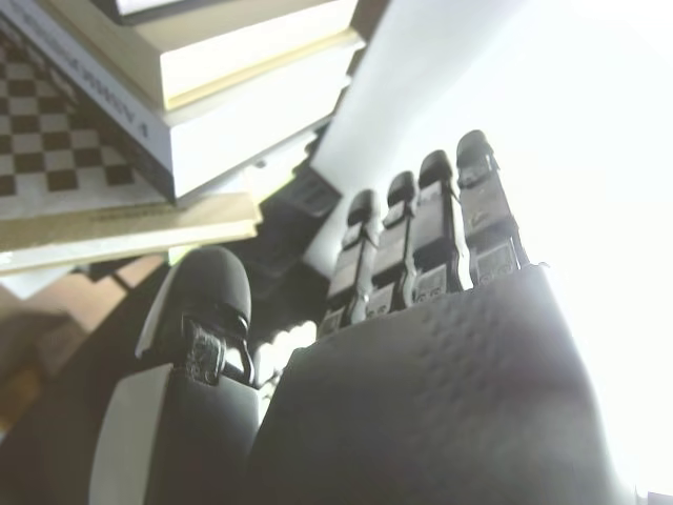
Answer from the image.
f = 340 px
**Question:** Check whether the distance from the camera to point <78, 86> exceeds 30 centimetres.
**Answer:** no

**Question:** Need to know the nearer one: point <593, 148> or point <196, 144>.
**Answer:** point <196, 144>

**Question:** What depth would a depth sensor at the camera report for point <292, 130> (cm)? A rough figure will do.
**Answer:** 27 centimetres

